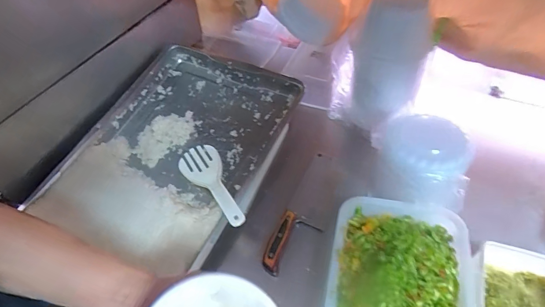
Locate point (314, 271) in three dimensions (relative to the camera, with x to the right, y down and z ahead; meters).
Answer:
(0.077, 0.215, 0.608)

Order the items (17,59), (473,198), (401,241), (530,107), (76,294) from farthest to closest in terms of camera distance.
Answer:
(530,107) > (473,198) > (17,59) > (401,241) > (76,294)

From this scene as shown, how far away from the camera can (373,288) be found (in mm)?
487

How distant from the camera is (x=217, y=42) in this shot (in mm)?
1042

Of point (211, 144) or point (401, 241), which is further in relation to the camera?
point (211, 144)

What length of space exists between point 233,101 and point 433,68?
481 mm

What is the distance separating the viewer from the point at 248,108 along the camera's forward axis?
81.4cm

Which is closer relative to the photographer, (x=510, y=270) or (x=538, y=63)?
(x=510, y=270)

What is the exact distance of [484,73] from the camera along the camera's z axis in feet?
2.495

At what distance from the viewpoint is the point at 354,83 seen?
2.444 ft

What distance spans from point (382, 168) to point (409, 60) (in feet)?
0.684

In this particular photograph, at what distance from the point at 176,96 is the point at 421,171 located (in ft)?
1.999

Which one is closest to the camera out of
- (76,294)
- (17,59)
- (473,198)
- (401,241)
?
(76,294)

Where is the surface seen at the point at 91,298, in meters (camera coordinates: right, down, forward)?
(-0.202, 0.162, 0.373)

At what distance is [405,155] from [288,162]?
0.830 ft

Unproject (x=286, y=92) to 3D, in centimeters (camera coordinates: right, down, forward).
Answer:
(3.3, -14.5, 79.9)

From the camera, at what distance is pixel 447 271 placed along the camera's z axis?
50.0 cm

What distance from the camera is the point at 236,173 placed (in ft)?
2.365

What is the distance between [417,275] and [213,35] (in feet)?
3.048

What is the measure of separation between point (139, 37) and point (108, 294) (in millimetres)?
646

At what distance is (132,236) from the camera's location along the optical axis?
1.976ft

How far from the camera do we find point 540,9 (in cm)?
56.7
